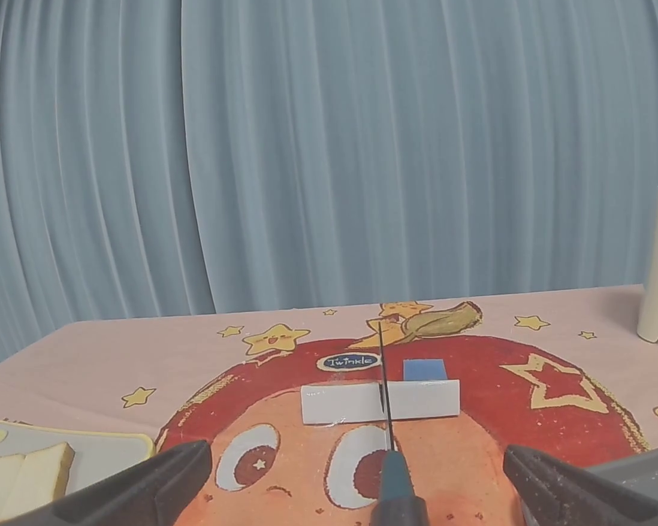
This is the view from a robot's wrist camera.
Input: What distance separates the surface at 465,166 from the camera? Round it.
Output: 81cm
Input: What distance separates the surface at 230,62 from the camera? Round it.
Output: 88cm
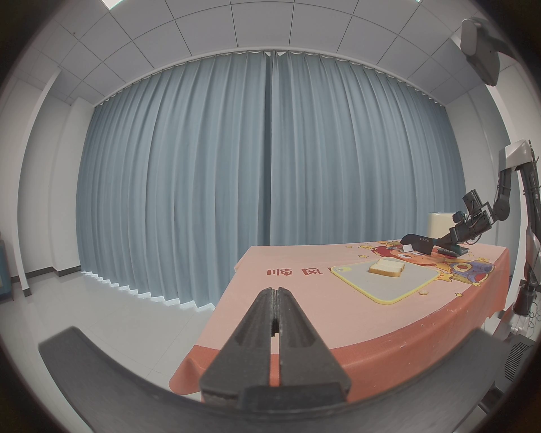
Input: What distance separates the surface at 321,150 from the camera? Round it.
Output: 117cm
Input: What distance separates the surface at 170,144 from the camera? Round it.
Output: 117cm
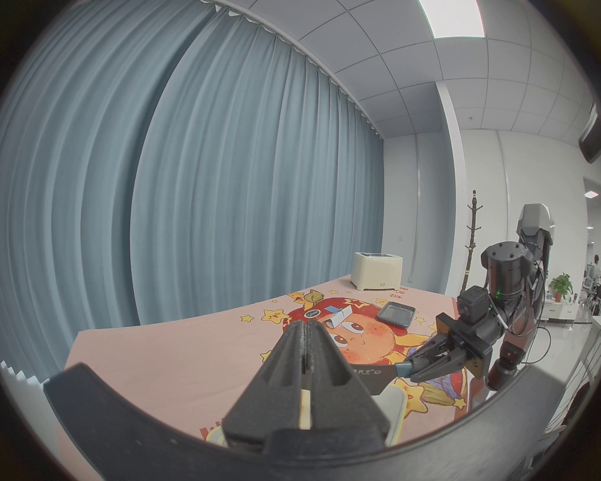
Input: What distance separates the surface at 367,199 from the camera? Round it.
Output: 218cm
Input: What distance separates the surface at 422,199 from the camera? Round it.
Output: 228cm
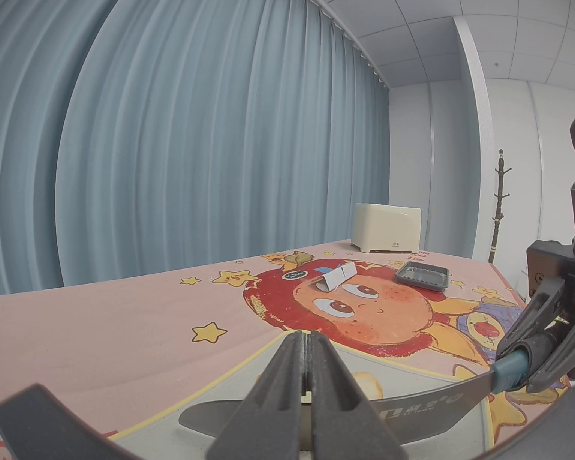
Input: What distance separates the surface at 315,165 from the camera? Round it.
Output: 140cm
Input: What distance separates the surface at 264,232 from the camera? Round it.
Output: 115cm
